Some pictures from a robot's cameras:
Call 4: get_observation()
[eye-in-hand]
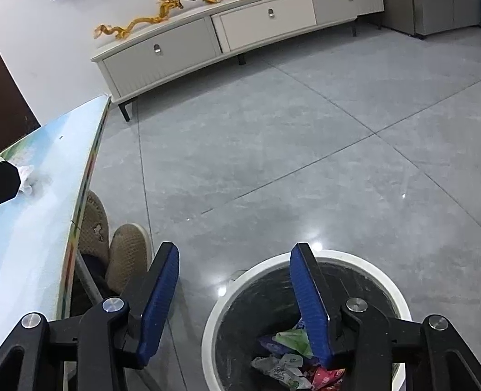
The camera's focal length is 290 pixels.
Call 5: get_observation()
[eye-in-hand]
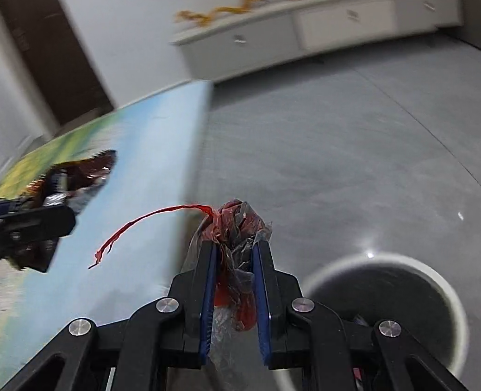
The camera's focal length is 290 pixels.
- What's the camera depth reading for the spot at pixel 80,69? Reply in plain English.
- I'd say 207.1cm.
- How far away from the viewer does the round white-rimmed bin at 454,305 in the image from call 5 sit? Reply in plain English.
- Its depth is about 26.0cm.
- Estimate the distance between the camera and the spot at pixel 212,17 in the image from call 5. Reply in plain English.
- Close to 132.8cm.
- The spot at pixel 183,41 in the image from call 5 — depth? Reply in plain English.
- Maybe 125.6cm.
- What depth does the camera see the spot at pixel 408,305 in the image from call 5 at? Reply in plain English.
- About 35.0cm.
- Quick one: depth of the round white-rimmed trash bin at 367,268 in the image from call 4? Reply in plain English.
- The round white-rimmed trash bin at 367,268 in the image from call 4 sits about 31.8cm away.
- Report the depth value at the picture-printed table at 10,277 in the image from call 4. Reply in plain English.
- Close to 18.5cm.
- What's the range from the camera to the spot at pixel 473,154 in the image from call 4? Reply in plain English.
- About 68.1cm from the camera.
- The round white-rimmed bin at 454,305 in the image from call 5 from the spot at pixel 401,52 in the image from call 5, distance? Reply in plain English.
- The distance is about 162.6cm.
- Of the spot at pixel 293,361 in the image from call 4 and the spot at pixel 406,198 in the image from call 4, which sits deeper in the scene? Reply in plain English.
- The spot at pixel 406,198 in the image from call 4 is further.
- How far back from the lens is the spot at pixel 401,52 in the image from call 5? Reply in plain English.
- The camera is 135.5cm from the spot at pixel 401,52 in the image from call 5.
